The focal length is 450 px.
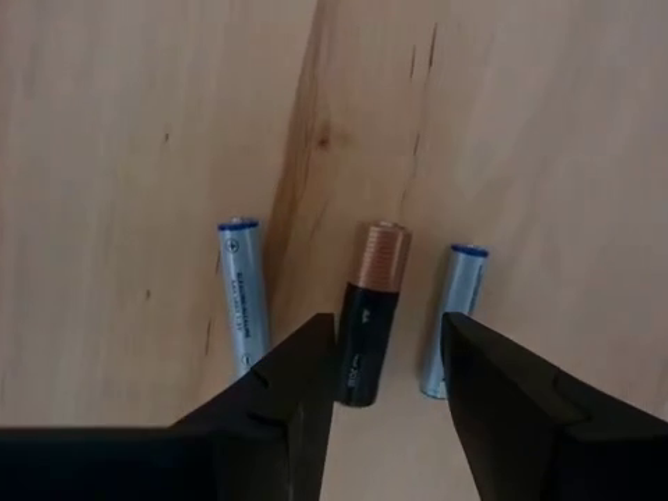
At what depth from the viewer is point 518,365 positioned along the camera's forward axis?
7.6 cm

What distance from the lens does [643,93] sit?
123mm

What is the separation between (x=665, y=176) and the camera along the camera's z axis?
0.419 ft

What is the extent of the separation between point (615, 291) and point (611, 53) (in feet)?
0.222

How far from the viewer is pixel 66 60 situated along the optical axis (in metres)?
0.108

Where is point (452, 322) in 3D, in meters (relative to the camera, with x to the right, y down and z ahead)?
(0.026, 0.016, 0.099)

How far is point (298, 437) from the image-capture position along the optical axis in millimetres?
66

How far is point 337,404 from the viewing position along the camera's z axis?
0.428ft

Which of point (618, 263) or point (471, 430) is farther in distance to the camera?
point (618, 263)

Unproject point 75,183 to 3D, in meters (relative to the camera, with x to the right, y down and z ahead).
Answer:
(-0.064, -0.017, 0.113)

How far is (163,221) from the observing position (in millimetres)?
116

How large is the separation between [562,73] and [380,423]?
0.363 ft

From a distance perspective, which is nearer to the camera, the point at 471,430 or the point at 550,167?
the point at 471,430

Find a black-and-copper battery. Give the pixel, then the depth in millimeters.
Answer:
(369, 323), 114 millimeters

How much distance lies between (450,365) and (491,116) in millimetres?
67

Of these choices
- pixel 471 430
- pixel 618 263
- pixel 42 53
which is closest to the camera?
pixel 471 430

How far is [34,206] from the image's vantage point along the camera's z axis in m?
0.113

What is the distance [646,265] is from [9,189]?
176 millimetres
